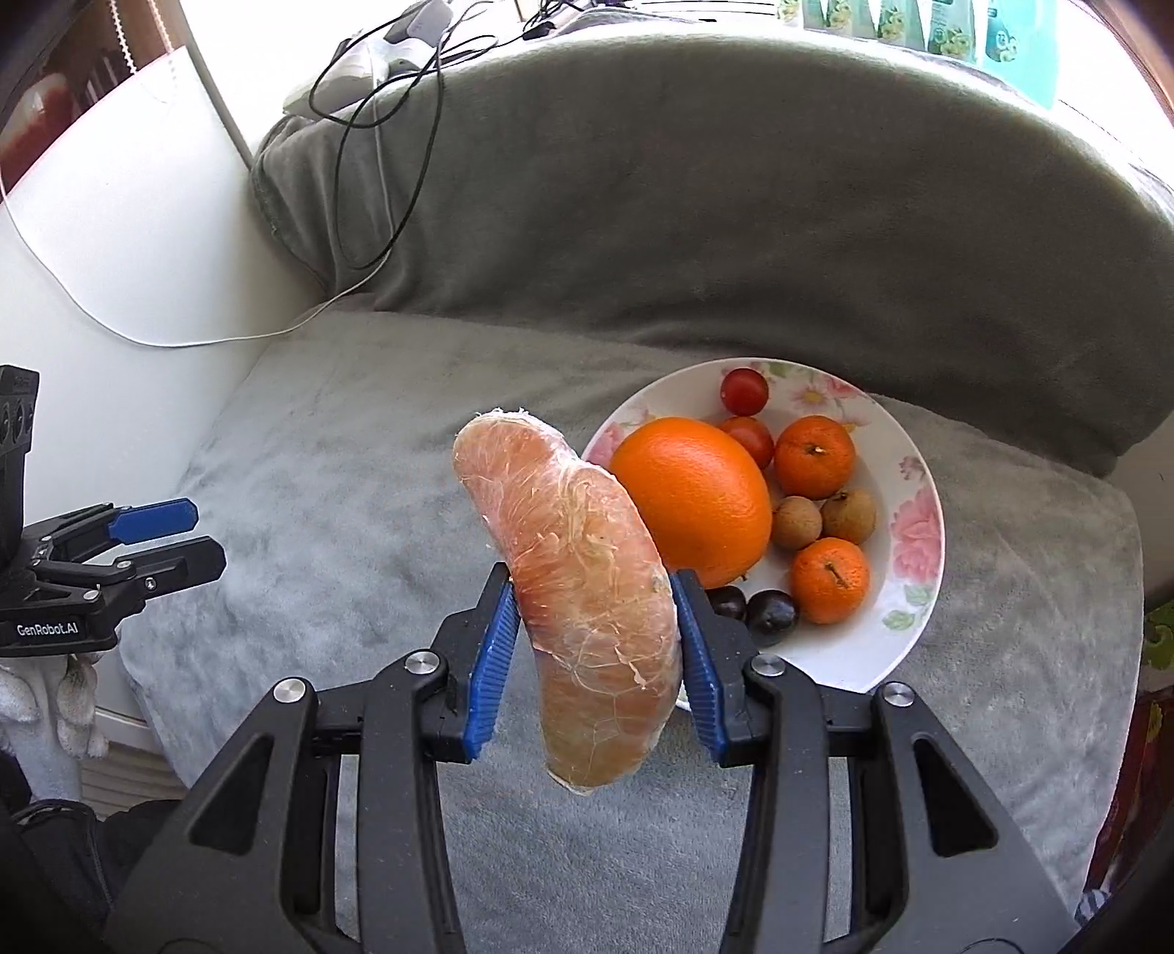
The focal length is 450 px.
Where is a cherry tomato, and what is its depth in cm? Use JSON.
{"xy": [743, 389], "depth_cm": 21.4}
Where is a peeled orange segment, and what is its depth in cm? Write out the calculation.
Position in the image: (588, 574)
Edges: (519, 607), (661, 562)
Span in pixels = sqrt((661 - 519)^2 + (607 - 562)^2) = 149 px
Actual span ≈ 3.6 cm
Depth = focal length * actual span / span in pixels = 450 * 3.6 / 149 = 10.9 cm
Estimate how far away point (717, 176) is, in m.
0.200
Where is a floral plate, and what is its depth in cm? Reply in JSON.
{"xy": [853, 654], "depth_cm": 15.3}
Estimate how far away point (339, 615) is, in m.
0.233
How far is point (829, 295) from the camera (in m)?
0.224
